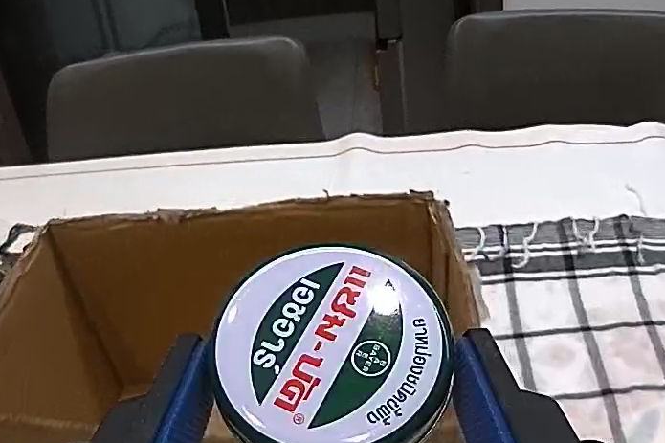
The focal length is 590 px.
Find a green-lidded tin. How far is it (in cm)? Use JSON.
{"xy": [334, 365], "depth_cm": 10.6}
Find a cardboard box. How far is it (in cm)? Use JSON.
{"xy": [84, 319], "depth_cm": 35.7}
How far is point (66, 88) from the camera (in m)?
0.722
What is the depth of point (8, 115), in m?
1.711
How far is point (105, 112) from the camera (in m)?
0.724
